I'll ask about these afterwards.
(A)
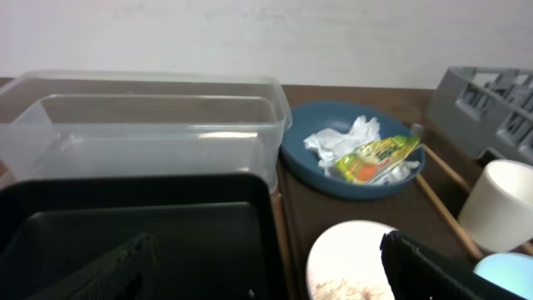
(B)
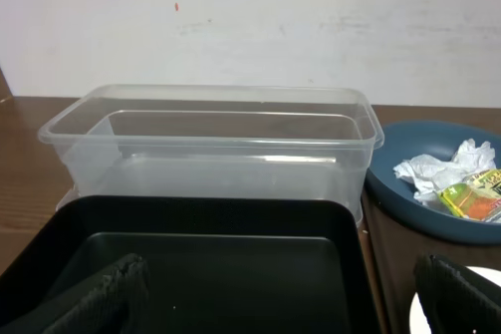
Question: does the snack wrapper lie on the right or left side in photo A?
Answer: right

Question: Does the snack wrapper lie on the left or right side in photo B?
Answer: right

